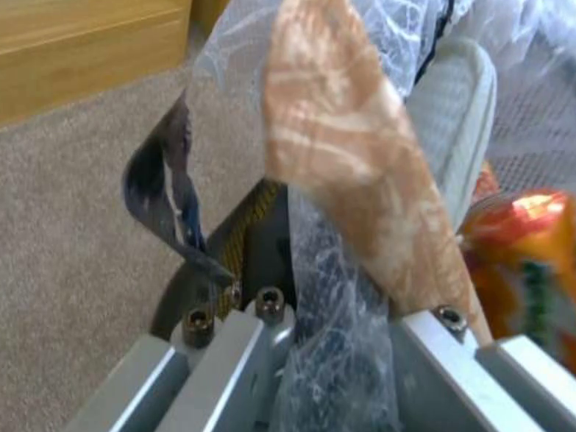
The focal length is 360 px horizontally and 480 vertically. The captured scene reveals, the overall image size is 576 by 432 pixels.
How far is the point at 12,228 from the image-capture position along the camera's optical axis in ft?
1.367

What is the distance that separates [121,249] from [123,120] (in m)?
0.181

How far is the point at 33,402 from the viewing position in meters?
0.352

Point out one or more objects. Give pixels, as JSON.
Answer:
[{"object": "bag", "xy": [331, 377]}]

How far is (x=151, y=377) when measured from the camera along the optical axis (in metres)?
0.076

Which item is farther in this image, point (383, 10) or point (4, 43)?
point (4, 43)

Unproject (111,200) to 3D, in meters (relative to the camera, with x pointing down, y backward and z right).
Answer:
(-0.016, -0.486, -0.248)

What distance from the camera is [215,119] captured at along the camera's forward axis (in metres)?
0.687

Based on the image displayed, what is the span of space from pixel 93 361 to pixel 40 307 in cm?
7.8

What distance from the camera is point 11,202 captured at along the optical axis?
430 millimetres

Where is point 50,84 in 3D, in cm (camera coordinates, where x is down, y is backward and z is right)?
(-14.1, -48.5, -33.9)

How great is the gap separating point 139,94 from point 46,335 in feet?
1.085

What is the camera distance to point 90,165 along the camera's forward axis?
496 millimetres

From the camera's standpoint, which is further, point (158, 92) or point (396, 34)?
point (158, 92)

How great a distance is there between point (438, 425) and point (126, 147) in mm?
546

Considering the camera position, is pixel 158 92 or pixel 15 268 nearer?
pixel 15 268

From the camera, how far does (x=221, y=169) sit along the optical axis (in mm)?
630

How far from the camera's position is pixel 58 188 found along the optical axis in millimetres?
463
